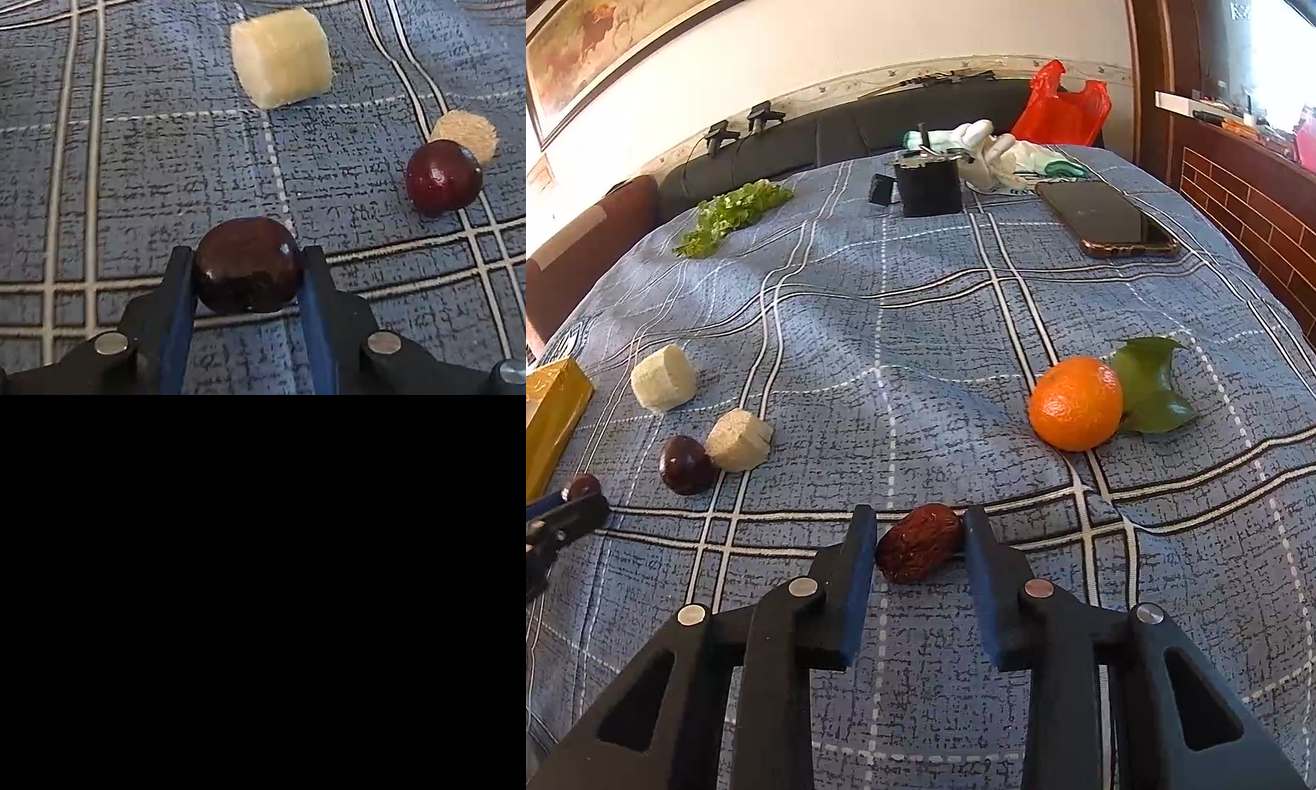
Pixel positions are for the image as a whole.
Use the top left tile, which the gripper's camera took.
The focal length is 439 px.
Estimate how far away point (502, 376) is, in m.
0.062
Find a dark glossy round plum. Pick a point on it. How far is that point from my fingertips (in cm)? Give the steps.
Where the fingertips would meet: at (247, 259), depth ~ 13.1 cm
Dark glossy round plum: at (248, 266), depth ~ 10.8 cm
Forward = object depth - fingertip depth = 10.8 - 13.1 = -2.3 cm
Right of the fingertips ~ 0.0 cm
Down from the fingertips ~ -0.4 cm
Straight-line distance = sqrt(forward**2 + right**2 + down**2) = sqrt((-2.3)**2 + 0.0**2 + (-0.4)**2) = 2.3 cm
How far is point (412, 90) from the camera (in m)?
0.192
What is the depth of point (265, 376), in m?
0.119
